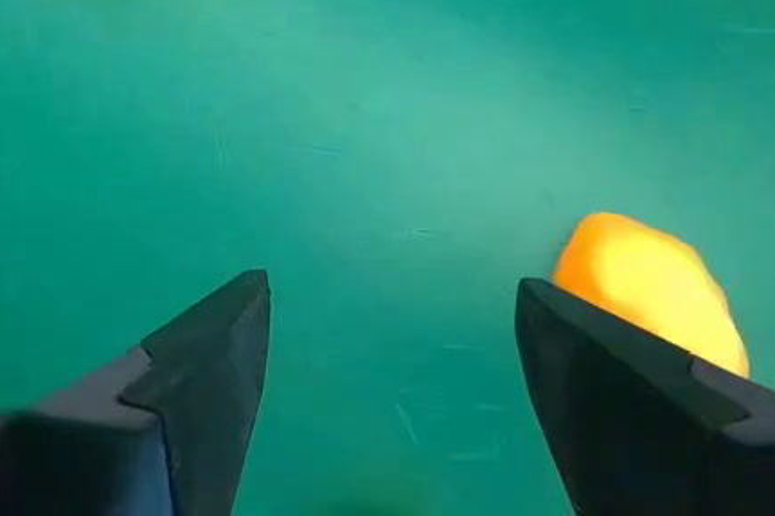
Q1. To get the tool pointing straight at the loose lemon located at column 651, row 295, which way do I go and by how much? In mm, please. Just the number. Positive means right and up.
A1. 88, -40

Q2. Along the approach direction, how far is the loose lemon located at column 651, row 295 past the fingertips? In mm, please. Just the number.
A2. 68

